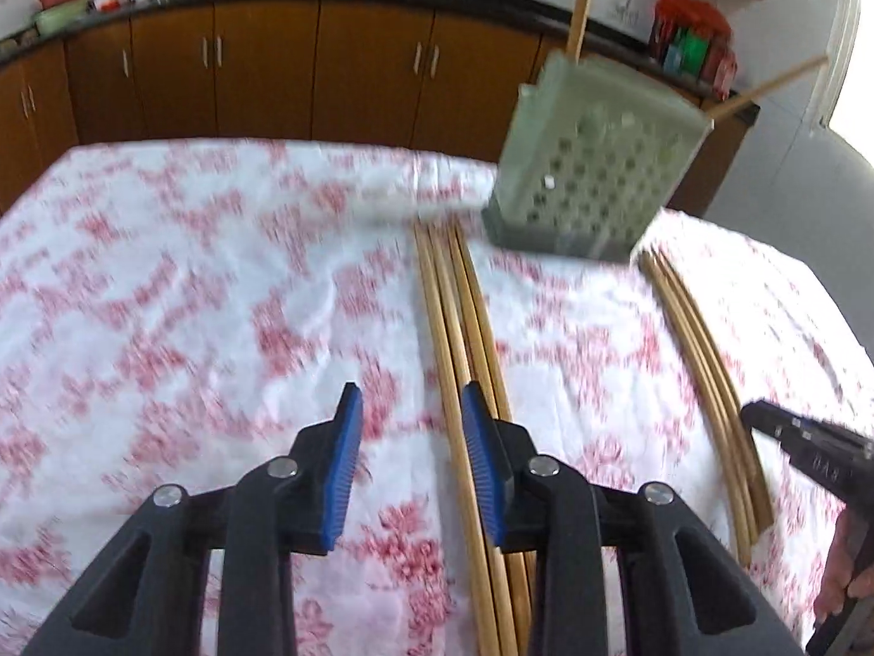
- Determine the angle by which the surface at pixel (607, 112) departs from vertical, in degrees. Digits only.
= 6
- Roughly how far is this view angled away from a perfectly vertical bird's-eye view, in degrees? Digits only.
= 42
